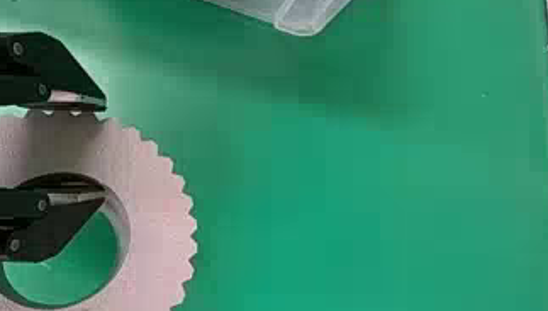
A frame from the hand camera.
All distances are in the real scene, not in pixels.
Point (360, 237) and point (360, 51): distance? A rough figure will do.
Answer: The estimated distance from point (360, 51) to point (360, 237) is 170 mm.
Given point (360, 51) and point (207, 128), return the one farther from the camera.
Answer: Comparing point (360, 51) with point (207, 128), the object at greater depth is point (360, 51).
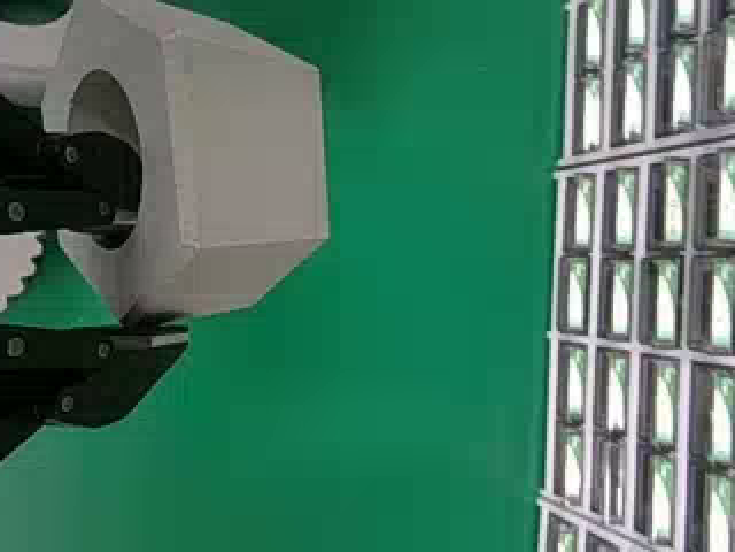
Point (584, 185) and point (690, 362): distance? A rough figure will do.
Answer: The estimated distance from point (690, 362) to point (584, 185) is 182 mm.
Given point (584, 185) and point (697, 500), return the one farther from the camera.
Answer: Comparing point (584, 185) with point (697, 500), the object at greater depth is point (584, 185).
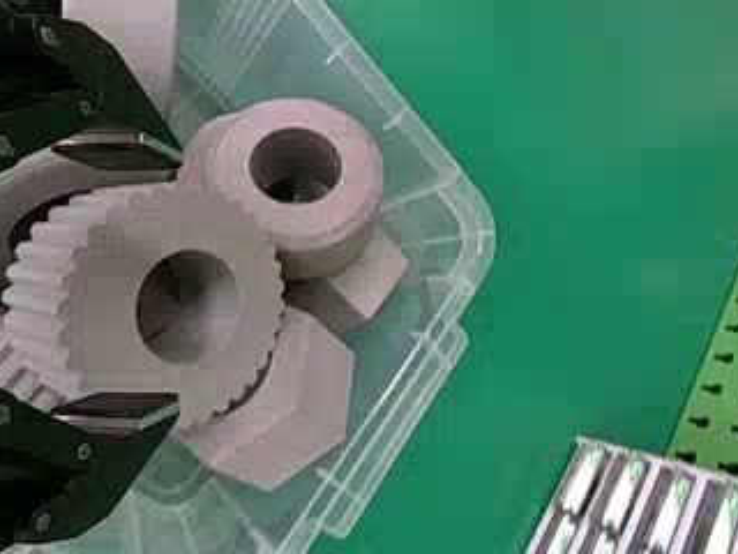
The gray gear at (100, 303) and point (453, 423): distance? A rough figure will do.
Answer: The estimated distance from point (453, 423) to the gray gear at (100, 303) is 349 mm.
Given point (637, 317) and the gray gear at (100, 303), return the one farther from the camera.
Answer: Comparing point (637, 317) with the gray gear at (100, 303), the object at greater depth is point (637, 317).
